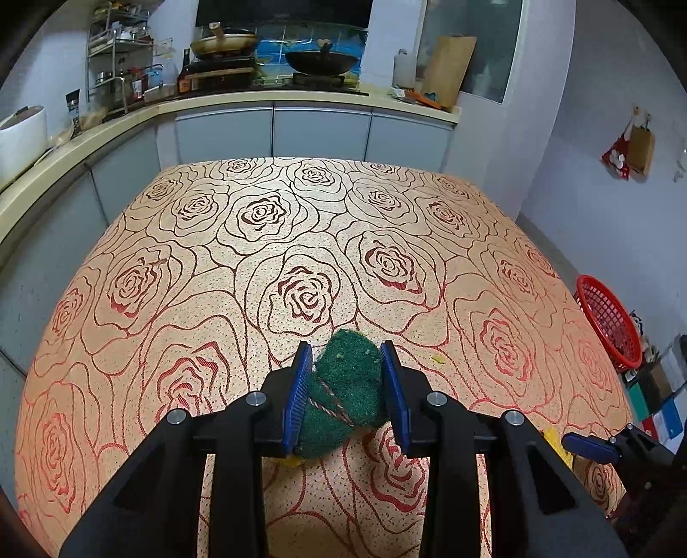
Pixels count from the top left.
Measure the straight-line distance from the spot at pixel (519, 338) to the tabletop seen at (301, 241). 24.2 centimeters
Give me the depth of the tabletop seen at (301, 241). 27.0 centimeters
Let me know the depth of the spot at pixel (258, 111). 73.3 centimeters
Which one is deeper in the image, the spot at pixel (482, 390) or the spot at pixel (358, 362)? The spot at pixel (482, 390)
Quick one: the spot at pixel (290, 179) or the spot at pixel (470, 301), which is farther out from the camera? The spot at pixel (290, 179)
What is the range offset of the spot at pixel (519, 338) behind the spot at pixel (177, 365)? 5.8 centimeters
